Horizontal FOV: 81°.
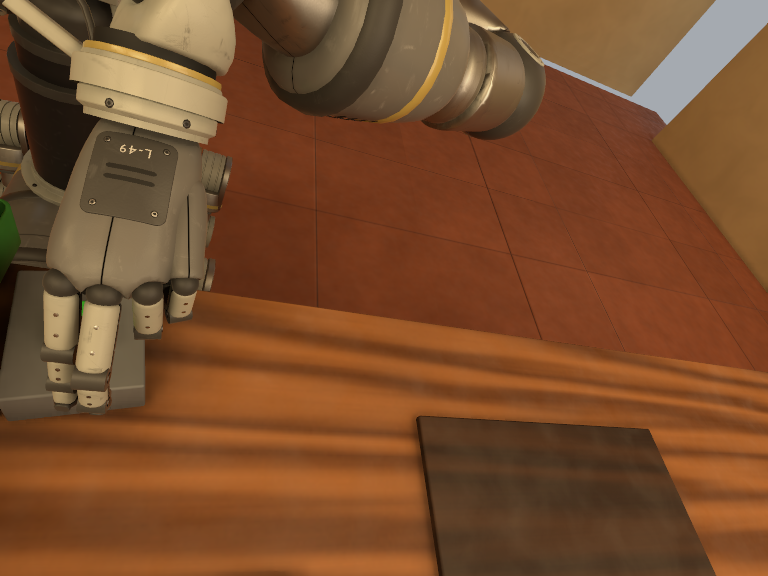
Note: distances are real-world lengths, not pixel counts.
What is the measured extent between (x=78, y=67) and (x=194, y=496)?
0.874 ft

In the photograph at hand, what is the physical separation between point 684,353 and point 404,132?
189.8 centimetres

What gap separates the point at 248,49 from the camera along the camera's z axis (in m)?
2.41

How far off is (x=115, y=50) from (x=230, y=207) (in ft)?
5.22

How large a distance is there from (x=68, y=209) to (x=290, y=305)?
24.9 cm

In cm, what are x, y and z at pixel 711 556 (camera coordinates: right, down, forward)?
(33.2, 27.2, 45.2)

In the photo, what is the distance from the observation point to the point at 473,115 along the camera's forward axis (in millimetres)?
341

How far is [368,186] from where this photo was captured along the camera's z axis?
2.10 meters

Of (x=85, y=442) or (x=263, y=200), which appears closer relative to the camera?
(x=85, y=442)

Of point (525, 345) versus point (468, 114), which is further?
point (525, 345)

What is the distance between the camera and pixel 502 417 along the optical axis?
1.488 feet

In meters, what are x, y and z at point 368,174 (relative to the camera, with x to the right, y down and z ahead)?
(-0.075, -0.549, 2.158)

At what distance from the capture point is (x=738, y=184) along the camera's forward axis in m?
3.47

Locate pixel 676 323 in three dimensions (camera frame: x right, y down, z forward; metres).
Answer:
(1.606, 0.195, 2.450)

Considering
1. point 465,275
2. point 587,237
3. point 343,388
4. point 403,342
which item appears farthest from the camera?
point 587,237

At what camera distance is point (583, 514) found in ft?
1.35

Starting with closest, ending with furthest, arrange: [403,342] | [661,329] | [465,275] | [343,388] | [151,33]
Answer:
[151,33]
[343,388]
[403,342]
[465,275]
[661,329]

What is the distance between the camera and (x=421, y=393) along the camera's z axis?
17.03 inches

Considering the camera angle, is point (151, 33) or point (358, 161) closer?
point (151, 33)

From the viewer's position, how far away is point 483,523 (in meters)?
0.37

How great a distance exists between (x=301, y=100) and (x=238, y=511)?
0.913 feet

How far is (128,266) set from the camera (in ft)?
0.65

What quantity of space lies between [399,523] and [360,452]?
6.2 centimetres
